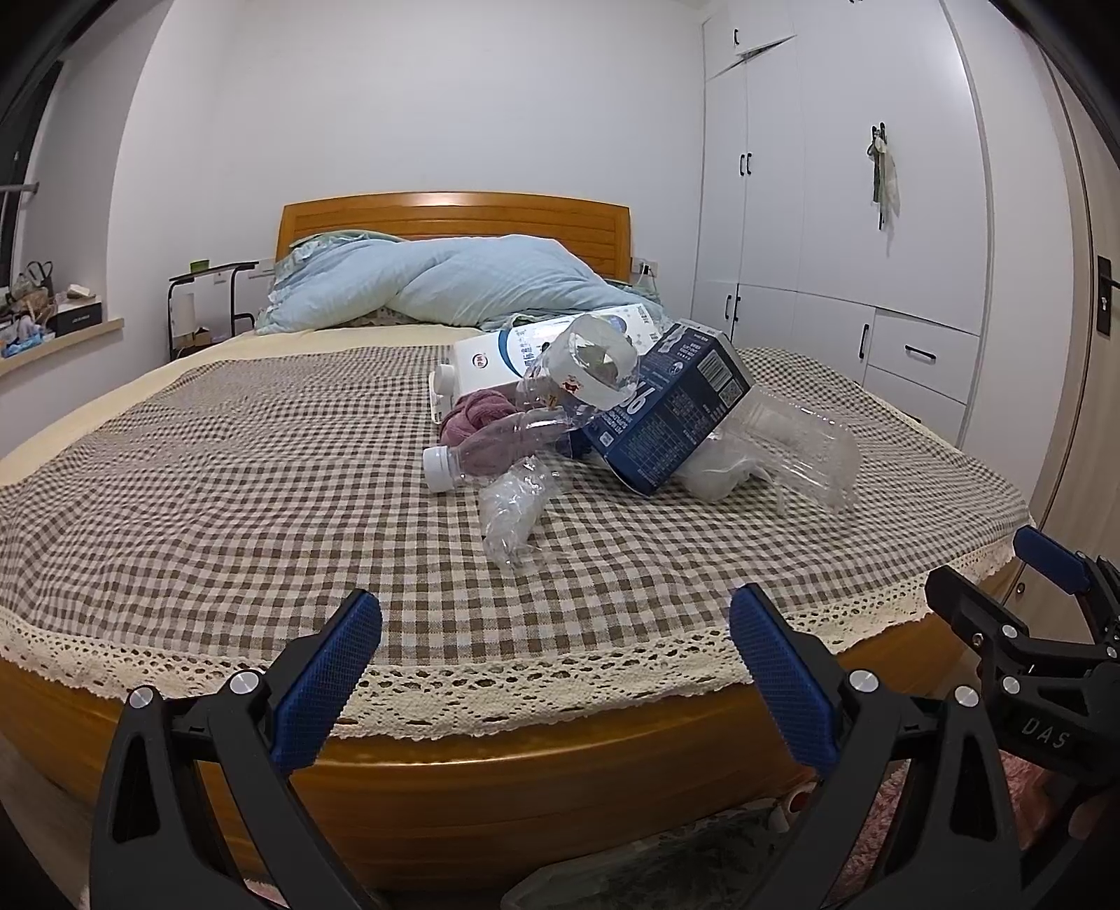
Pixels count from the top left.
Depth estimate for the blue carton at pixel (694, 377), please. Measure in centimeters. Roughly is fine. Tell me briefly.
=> Measured from the camera, the blue carton at pixel (694, 377) is 30 centimeters away.
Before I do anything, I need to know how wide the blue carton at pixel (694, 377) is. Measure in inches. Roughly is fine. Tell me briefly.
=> Width-wise, the blue carton at pixel (694, 377) comes in at 3 inches.
